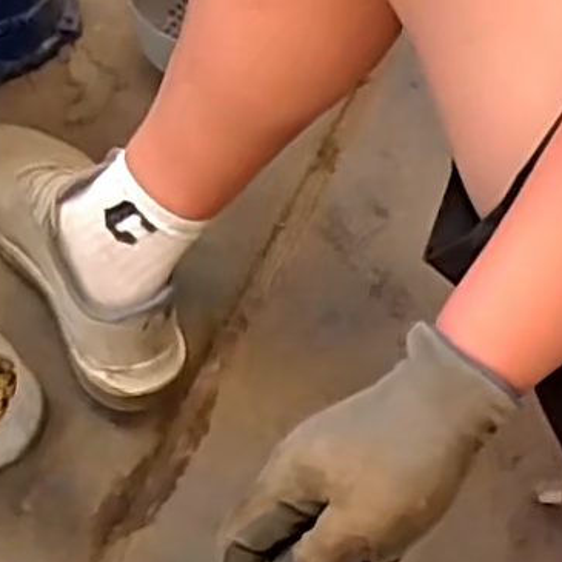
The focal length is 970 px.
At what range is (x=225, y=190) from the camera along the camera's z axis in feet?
2.408

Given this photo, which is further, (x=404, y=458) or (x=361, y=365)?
(x=361, y=365)

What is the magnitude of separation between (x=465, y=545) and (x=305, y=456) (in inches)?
18.37

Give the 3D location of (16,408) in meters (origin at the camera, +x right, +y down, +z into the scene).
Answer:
(-0.230, 0.111, 0.838)

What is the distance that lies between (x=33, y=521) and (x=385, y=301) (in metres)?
0.392

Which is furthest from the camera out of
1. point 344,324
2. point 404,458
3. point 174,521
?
point 344,324

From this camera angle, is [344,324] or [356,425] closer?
[356,425]

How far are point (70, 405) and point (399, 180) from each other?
39.5 centimetres

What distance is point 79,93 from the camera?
1.045 m

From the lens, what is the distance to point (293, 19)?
0.631m

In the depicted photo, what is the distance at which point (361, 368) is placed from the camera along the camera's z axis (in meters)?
0.922

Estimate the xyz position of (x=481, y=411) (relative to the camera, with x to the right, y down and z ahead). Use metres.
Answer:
(0.094, 0.062, 0.457)

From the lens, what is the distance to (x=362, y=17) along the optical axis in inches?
24.44

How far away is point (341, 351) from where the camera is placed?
3.032 feet

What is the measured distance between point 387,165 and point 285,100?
1.263 ft

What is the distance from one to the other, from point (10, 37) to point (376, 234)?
44.1cm

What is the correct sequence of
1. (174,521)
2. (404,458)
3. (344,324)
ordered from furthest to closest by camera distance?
(344,324), (174,521), (404,458)

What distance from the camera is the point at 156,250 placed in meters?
0.786

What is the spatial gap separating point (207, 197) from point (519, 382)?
342mm

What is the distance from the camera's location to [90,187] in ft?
2.632

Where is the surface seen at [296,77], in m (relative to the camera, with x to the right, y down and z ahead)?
(0.010, -0.138, 0.662)

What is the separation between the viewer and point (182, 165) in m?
0.725
